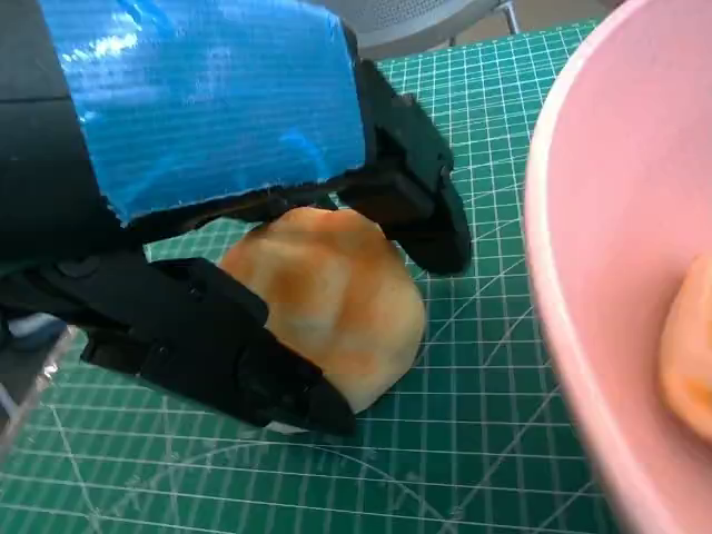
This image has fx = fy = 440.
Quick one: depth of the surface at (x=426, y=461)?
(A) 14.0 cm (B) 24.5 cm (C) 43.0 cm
(A) 14.0 cm
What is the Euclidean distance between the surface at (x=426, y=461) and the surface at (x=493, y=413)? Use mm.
27 mm.
